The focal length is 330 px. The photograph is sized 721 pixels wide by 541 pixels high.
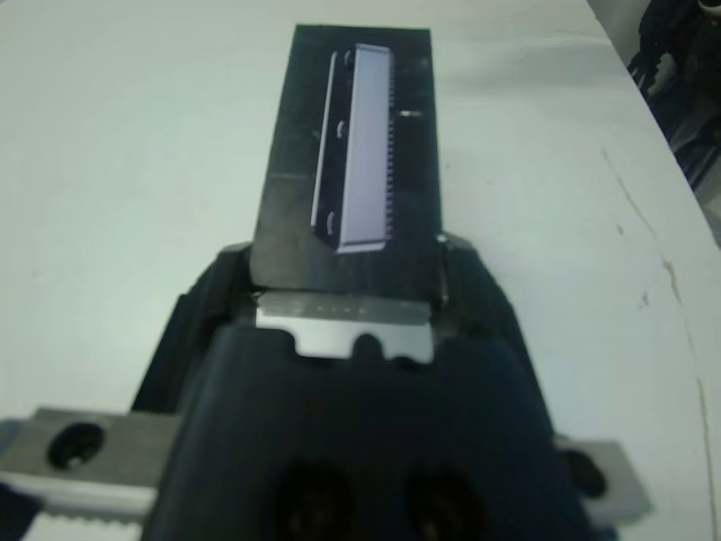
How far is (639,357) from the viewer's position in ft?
0.55

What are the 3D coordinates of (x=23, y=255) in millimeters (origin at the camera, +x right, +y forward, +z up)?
(-213, 216, 11)

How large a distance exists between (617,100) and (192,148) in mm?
350

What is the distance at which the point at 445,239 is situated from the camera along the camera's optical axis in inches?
4.29

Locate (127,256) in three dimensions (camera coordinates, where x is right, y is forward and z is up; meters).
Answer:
(-0.139, 0.213, 0.010)

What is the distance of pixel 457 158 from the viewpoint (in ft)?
0.81

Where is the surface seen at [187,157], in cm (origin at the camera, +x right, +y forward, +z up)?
(-12.0, 25.4, 8.8)

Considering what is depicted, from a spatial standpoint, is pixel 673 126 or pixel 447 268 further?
pixel 673 126

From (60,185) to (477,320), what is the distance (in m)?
0.30

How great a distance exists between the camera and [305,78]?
14.5 centimetres

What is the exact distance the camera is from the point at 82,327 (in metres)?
0.19

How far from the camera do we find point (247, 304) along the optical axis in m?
0.10

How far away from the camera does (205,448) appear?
0.149ft

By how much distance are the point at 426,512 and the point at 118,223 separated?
0.832 feet

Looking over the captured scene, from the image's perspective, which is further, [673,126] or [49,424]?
[673,126]

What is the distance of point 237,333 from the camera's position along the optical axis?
2.41 inches

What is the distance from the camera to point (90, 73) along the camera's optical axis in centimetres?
30.7

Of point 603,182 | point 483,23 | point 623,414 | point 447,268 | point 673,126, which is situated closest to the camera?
point 447,268

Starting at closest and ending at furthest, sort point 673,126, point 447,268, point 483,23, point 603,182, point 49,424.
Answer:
point 49,424
point 447,268
point 603,182
point 483,23
point 673,126

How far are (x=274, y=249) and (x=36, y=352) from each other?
0.18 meters

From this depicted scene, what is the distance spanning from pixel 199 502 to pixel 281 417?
0.01 metres

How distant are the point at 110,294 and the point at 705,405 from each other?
12.76 inches

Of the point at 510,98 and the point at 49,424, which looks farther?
the point at 510,98
